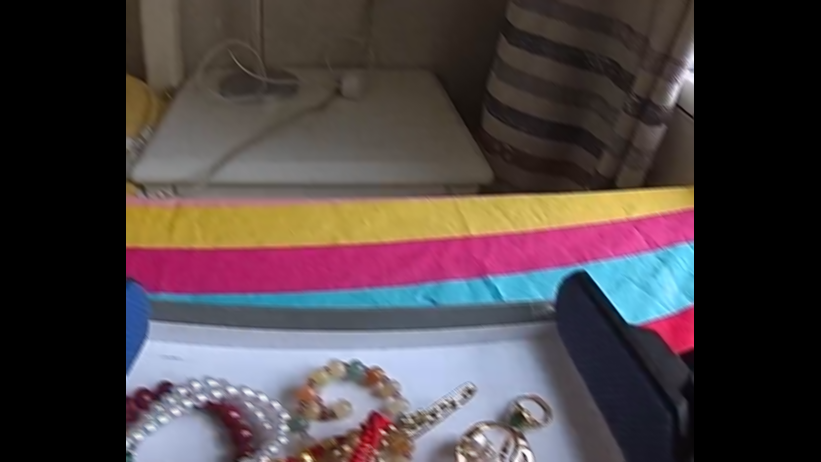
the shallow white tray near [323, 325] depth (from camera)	0.252 m.
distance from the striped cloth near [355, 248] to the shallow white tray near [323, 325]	0.091 m.
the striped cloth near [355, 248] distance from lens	0.335 m.
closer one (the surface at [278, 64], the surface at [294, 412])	The surface at [294, 412].
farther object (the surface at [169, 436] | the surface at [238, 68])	The surface at [238, 68].
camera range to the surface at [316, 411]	0.223 m.
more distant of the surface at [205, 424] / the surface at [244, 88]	The surface at [244, 88].
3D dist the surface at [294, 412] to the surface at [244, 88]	0.747 m.
